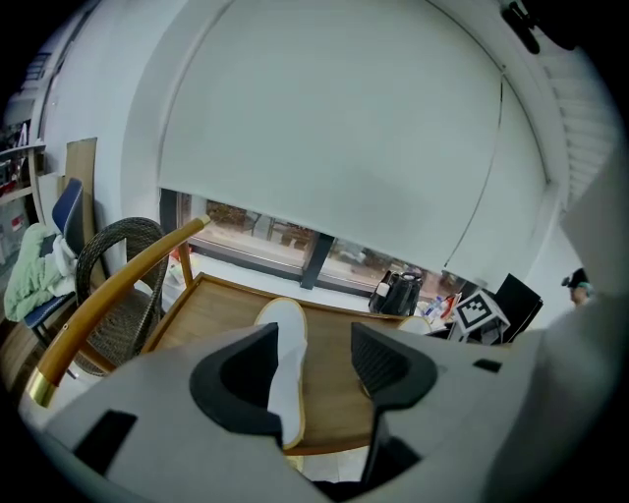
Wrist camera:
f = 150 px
camera-to-point x=312, y=193 distance (inches)	23.0
point x=381, y=235 distance from viewpoint (inches)	27.1
point x=289, y=141 depth estimate (inches)	19.4
range to point x=409, y=195 (inches)	24.0
closer to viewer point x=296, y=377 vs point x=296, y=164	point x=296, y=377
depth of point x=188, y=236 (inches)	9.4
point x=188, y=236 ↔ point x=312, y=193 distance (inches)	18.5
